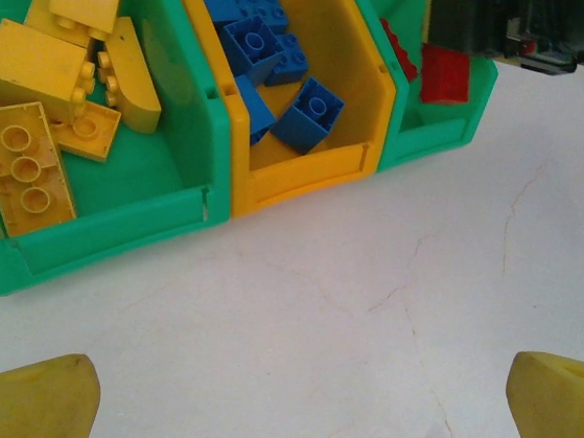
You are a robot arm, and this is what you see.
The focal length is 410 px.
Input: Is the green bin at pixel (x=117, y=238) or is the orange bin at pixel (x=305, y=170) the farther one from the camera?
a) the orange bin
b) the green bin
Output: a
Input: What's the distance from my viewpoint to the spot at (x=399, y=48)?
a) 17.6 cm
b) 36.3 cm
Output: b
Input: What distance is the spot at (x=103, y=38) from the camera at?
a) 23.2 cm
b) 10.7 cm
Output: a
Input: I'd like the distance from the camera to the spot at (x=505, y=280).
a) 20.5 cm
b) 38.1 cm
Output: b
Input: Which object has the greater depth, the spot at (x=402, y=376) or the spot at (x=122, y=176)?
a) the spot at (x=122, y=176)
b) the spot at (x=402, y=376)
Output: b
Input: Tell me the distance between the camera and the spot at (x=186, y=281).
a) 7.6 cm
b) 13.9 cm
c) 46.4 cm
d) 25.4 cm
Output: d
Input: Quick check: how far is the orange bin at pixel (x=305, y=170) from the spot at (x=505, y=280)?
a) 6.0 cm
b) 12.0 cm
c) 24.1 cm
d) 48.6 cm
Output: c
